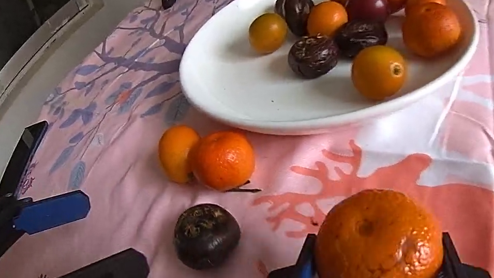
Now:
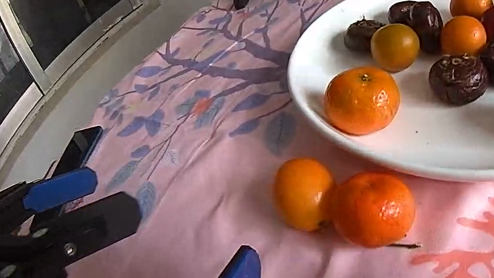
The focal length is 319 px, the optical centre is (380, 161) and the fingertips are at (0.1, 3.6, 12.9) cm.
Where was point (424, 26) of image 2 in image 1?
[293, 14]
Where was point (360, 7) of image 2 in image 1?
[249, 2]
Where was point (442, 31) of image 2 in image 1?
[308, 17]
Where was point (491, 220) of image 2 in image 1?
[321, 168]
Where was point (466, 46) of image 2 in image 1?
[325, 27]
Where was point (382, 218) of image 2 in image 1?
[219, 162]
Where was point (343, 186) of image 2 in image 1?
[200, 142]
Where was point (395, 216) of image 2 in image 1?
[231, 161]
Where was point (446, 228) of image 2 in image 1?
[282, 174]
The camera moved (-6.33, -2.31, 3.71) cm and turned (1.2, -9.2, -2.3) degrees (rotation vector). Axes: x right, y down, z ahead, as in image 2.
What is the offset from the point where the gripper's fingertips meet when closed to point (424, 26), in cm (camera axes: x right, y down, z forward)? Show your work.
Same point in image 1: (293, 14)
Lens distortion: too large to triangulate
Depth ≈ 22.4 cm
Right of the camera ≈ 3.3 cm
Down from the camera ≈ -10.2 cm
From the fingertips = (right, down, depth) - fingertips = (3.3, -10.2, 22.4) - (0.1, 3.6, 12.9) = (3.2, -13.8, 9.5) cm
Between the fingers? no
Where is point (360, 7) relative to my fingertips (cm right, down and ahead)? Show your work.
Same point in image 1: (249, 2)
Lens distortion: too large to triangulate
Depth ≈ 28.2 cm
Right of the camera ≈ -2.0 cm
Down from the camera ≈ -14.8 cm
From the fingertips = (right, down, depth) - fingertips = (-2.0, -14.8, 28.2) - (0.1, 3.6, 12.9) = (-2.1, -18.4, 15.3) cm
Between the fingers? no
